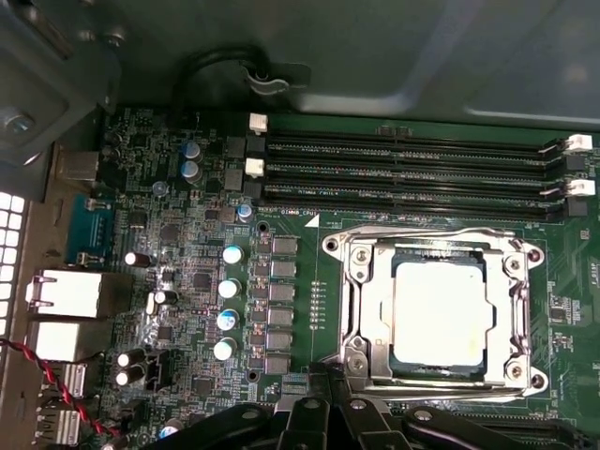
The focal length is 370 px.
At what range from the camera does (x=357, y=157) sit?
0.571ft

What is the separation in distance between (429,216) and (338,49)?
84mm

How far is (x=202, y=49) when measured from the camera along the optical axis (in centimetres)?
13.9

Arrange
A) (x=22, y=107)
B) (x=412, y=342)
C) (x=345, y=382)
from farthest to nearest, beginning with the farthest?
(x=412, y=342), (x=345, y=382), (x=22, y=107)

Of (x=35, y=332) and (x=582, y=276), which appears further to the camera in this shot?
(x=582, y=276)

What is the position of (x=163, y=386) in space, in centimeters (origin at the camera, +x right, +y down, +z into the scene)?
(-5.7, 6.6, 15.5)

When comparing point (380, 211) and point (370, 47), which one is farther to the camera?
point (380, 211)

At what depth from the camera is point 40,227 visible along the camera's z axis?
142mm

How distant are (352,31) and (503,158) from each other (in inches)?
3.90

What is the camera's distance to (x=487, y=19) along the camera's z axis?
4.54 inches

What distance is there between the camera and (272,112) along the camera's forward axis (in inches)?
7.19

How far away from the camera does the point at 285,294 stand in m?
0.16

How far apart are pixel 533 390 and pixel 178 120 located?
0.20 meters

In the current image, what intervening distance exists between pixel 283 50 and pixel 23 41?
0.269ft

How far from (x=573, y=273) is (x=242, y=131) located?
0.17m

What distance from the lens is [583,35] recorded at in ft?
0.39

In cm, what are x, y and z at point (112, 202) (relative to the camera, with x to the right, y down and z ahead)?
(-8.7, -1.3, 17.3)

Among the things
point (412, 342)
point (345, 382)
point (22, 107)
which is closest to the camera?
point (22, 107)

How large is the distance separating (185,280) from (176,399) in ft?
0.17

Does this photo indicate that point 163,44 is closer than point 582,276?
Yes

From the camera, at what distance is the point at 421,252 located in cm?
16.7

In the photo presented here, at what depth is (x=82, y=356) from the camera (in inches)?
5.64

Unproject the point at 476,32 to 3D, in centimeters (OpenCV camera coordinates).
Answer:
(5.9, -6.6, 12.2)
